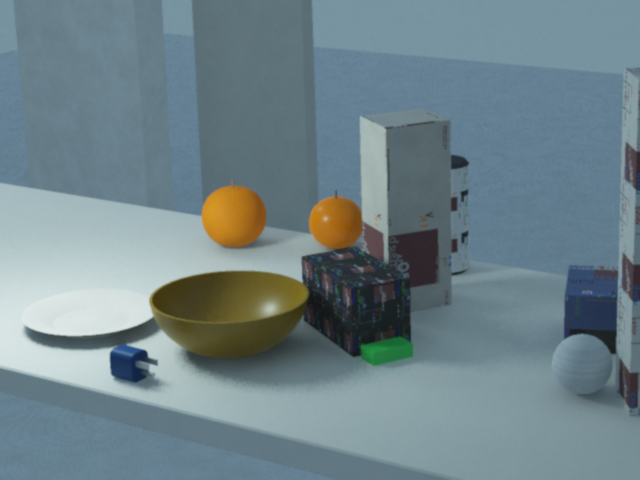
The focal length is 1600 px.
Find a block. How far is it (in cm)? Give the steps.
Location: (386, 351)
Edges: (361, 357), (412, 345)
Span in the image = √((412 - 361)² + (357 - 345)²) = 52 px
True span ≈ 5.4 cm
Distance from the camera = focal length × true span / span in the image = 1600 × 5.4 / 52 = 166.2 cm
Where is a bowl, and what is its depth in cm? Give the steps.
Location: (229, 305)
Edges: (152, 314), (302, 314)
Span in the image = 302 - 152 = 150 px
True span ≈ 15.2 cm
Distance from the camera = focal length × true span / span in the image = 1600 × 15.2 / 150 = 162.1 cm
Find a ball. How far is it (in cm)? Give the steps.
Location: (582, 364)
Edges: (552, 364), (612, 364)
Span in the image = 612 - 552 = 60 px
True span ≈ 5.6 cm
Distance from the camera = focal length × true span / span in the image = 1600 × 5.6 / 60 = 149.3 cm
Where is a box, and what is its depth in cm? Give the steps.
Location: (409, 199)
Edges: (362, 210), (450, 209)
Span in the image = √((450 - 362)² + (210 - 209)²) = 88 px
True span ≈ 9.8 cm
Distance from the camera = focal length × true span / span in the image = 1600 × 9.8 / 88 = 178.2 cm
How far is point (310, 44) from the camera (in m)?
4.234
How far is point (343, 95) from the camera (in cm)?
615.3
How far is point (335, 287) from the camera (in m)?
1.639
